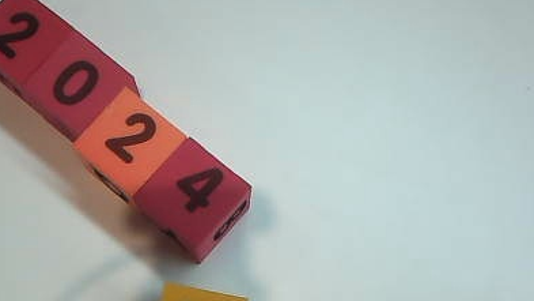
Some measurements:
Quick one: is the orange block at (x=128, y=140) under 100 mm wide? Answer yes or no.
Yes
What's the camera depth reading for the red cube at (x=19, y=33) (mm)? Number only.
393
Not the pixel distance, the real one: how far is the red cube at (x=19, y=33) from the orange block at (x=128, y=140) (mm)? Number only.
102
